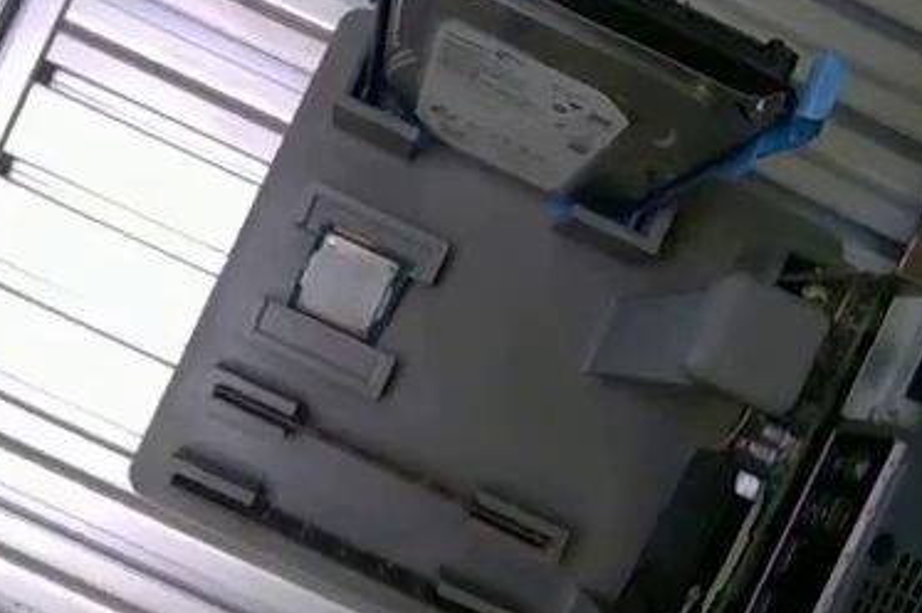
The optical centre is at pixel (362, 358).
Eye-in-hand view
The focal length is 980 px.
Suppose the camera sits at the origin with axes x forward, y left, z up. Where, in meters, is the hard drive? [0.284, -0.047, 0.075]
Give the position of the chip in the camera frame (x forward, y left, z up), in meters. [0.365, 0.005, 0.030]
